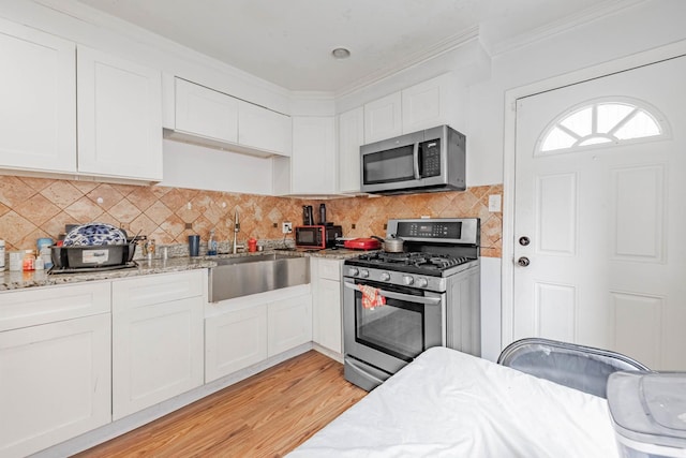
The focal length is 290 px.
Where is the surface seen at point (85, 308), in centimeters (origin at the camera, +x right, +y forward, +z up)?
(-130, 146, -40)

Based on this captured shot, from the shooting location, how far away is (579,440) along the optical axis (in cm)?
56

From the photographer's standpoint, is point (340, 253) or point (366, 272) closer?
point (366, 272)

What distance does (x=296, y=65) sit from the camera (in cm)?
233

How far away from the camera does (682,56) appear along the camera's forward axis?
1.50 m

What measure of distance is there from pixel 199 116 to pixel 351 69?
1.25 metres

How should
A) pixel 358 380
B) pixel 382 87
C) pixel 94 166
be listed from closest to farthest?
1. pixel 94 166
2. pixel 358 380
3. pixel 382 87

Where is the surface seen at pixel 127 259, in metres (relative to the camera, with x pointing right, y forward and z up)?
(-1.31, 1.76, -0.18)

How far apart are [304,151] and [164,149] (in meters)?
1.17

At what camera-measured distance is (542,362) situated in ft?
3.17

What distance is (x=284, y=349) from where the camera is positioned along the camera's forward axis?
7.74ft

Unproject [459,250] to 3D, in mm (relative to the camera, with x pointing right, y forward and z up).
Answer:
(902, 2242, -166)

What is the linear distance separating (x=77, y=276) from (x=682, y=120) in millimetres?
3190

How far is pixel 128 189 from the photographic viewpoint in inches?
82.2

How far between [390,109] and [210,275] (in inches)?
73.3

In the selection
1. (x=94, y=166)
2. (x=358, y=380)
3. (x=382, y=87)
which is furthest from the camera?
(x=382, y=87)

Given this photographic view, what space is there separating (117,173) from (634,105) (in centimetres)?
306

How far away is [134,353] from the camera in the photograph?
161cm

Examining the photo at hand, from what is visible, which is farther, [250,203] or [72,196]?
[250,203]

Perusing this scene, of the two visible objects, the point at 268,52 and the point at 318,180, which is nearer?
the point at 268,52

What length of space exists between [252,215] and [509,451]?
8.67ft

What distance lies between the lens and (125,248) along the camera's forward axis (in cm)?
174

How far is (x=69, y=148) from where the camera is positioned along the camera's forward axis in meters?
1.63
